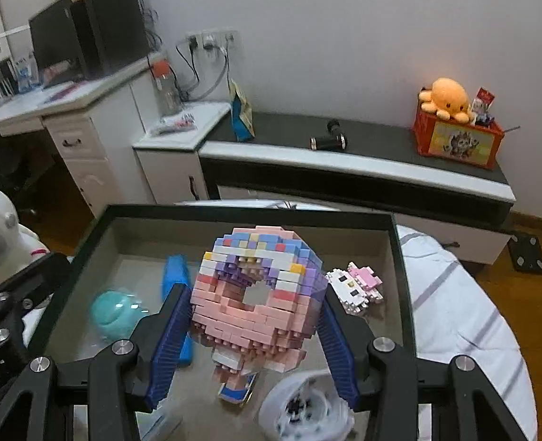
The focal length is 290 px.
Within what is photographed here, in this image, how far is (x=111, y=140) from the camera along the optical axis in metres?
0.951

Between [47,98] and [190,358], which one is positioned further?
[47,98]

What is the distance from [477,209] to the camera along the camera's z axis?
0.832 meters

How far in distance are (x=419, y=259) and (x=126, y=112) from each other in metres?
1.123

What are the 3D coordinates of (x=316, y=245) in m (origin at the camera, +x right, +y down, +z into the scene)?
(0.041, 0.023, 0.262)

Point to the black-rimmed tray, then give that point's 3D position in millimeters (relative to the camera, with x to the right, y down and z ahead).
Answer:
[401, 272], at (96, 38, 198)

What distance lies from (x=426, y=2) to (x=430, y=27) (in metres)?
0.100

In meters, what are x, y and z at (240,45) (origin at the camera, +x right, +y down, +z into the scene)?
(-0.114, -0.716, 1.040)

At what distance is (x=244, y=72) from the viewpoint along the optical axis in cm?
112.2

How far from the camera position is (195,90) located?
4.034 ft

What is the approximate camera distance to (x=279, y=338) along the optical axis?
0.093 metres

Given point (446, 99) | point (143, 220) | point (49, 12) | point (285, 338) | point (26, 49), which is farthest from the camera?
point (26, 49)

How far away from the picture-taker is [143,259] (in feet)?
0.927

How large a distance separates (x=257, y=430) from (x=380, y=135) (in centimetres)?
108.4

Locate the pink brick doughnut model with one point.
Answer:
[256,301]

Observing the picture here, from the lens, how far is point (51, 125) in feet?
2.853

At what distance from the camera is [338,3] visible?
32.61 inches

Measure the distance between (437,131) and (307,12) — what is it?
634mm
